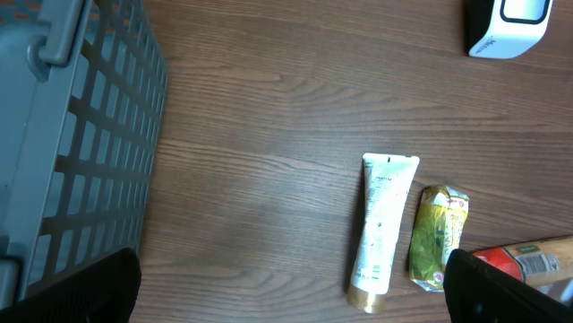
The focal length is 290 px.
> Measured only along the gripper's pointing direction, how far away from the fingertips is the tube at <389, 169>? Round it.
~28 cm
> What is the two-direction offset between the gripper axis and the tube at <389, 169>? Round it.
right: 14 cm, down: 11 cm
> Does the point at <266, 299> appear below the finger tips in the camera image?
yes
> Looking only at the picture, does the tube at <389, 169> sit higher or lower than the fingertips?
higher
